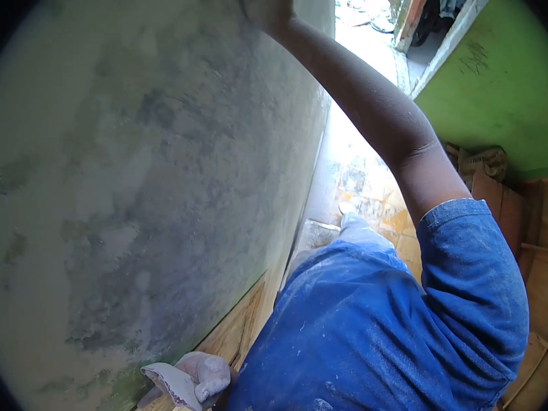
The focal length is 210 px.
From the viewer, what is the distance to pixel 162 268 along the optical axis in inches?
6.69

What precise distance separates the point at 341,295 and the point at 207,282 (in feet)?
0.631

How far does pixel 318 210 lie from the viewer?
5.188 feet

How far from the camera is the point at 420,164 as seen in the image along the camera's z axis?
0.596ft

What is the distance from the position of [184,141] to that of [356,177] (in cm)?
153.7

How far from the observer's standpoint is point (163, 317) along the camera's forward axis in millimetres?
179

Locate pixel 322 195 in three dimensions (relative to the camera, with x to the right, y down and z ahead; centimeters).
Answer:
(37.3, -7.9, 158.7)

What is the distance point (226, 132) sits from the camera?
0.753 ft

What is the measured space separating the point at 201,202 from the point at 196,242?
46 millimetres

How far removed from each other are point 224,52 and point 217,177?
0.142m

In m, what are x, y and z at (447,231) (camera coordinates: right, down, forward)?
(0.156, 0.021, 0.140)

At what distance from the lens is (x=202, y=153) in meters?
0.196

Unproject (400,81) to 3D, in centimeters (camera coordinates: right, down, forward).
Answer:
(110.3, -112.0, 137.3)

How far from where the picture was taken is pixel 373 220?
5.113ft

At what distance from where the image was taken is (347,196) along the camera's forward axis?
1.565m

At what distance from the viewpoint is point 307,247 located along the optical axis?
1.313 metres
